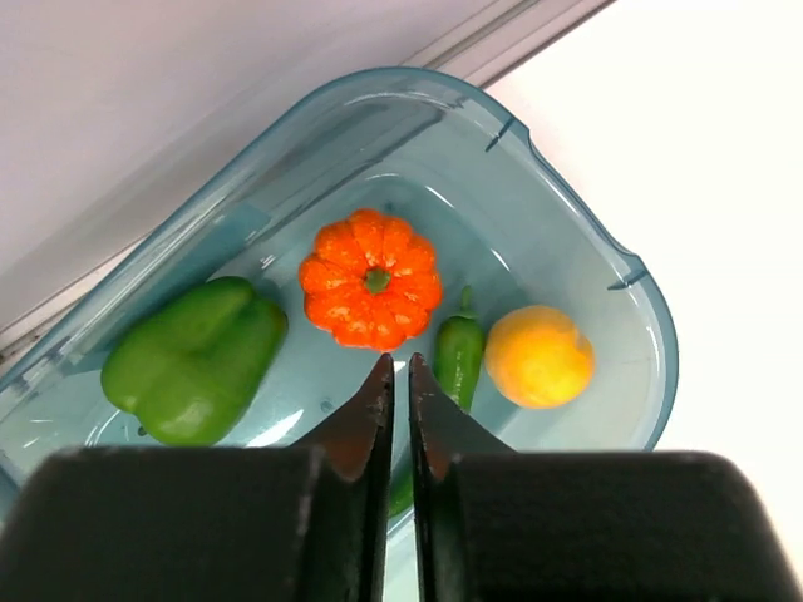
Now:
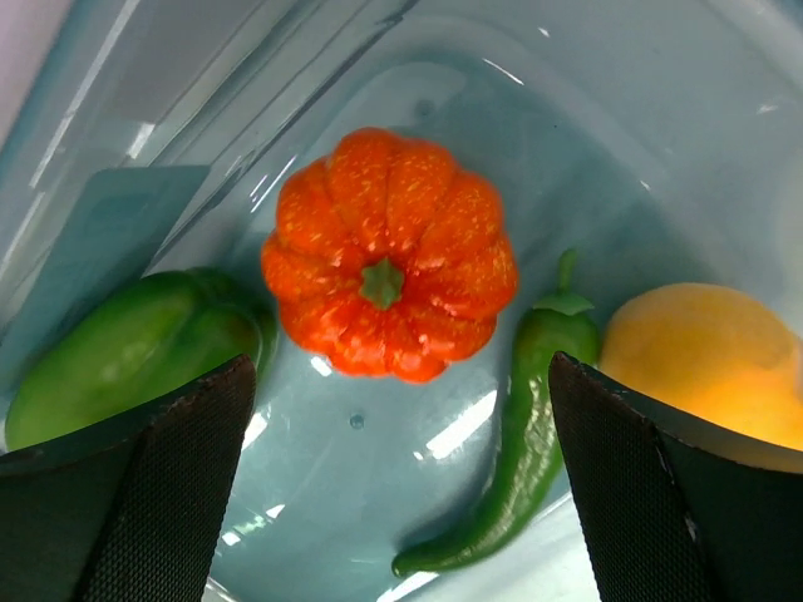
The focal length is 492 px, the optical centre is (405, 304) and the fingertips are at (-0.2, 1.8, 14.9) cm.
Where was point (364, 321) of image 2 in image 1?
[363, 302]
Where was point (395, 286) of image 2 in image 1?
[384, 282]
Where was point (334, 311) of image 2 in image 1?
[348, 295]
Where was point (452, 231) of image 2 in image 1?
[414, 256]
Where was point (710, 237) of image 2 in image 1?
[538, 286]
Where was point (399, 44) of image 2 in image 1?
[379, 172]
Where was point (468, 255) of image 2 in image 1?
[421, 270]
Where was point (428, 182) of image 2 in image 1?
[404, 231]
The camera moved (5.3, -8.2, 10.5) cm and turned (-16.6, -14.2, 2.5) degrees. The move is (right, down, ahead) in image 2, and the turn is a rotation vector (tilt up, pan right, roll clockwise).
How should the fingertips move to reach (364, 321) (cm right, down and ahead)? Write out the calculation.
Match in image 1: (363, 302)
Lens distortion: small
With the camera's turn undone = (363, 302) rotated by (16.6, 14.2, -2.5) degrees = (484, 153)
Parallax in y = 153 − 321 = -168 px
Pixels from centre = 153 − 304 = -151 px
Depth = (focal length × move down − pixels from centre × move ahead) / parallax = (492 × (-8.2) − (-151) × 10.5) / (-168) = (-4034.4 − (-1585.5)) / (-168) = -2448.9 / (-168) = 14.6 cm
Right of the camera = (x − centre x) × depth / focal length = (364 − 405) × 14.6 / 492 = -1.2 cm
Down from the camera = (y − centre y) × depth / focal length = (321 − 304) × 14.6 / 492 = 0.5 cm
From the fingertips = (right, down, depth) − fingertips = (-1.2, 0.5, 14.6) − (-0.2, 1.8, 14.9) = (-1.0, -1.3, -0.3) cm
Between the fingers? maybe
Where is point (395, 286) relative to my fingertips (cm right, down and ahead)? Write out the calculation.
Match in image 1: (384, 282)
Lens distortion: small
With the camera's turn undone = (384, 282) rotated by (16.6, 14.2, -2.5) degrees = (506, 128)
Parallax in y = 128 − 286 = -158 px
Pixels from centre = 128 − 304 = -176 px
Depth = (focal length × move down − pixels from centre × move ahead) / parallax = (492 × (-8.2) − (-176) × 10.5) / (-158) = (-4034.4 − (-1848)) / (-158) = -2186.4 / (-158) = 13.8 cm
Right of the camera = (x − centre x) × depth / focal length = (395 − 405) × 13.8 / 492 = -0.3 cm
Down from the camera = (y − centre y) × depth / focal length = (286 − 304) × 13.8 / 492 = -0.5 cm
From the fingertips = (right, down, depth) − fingertips = (-0.3, -0.5, 13.8) − (-0.2, 1.8, 14.9) = (-0.1, -2.3, -1.1) cm
Between the fingers? no
